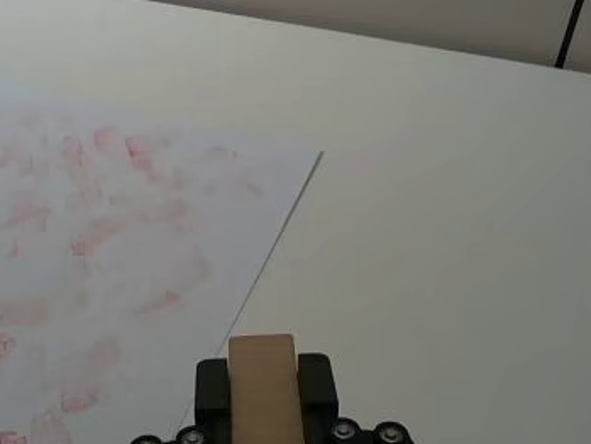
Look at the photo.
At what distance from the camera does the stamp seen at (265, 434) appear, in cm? About 15.0 centimetres
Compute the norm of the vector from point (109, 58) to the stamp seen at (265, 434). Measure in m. About 0.314 metres
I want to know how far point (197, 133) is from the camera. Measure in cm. About 34.8 centimetres
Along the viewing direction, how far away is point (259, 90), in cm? About 38.4 centimetres
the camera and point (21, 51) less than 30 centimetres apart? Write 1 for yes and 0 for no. 0
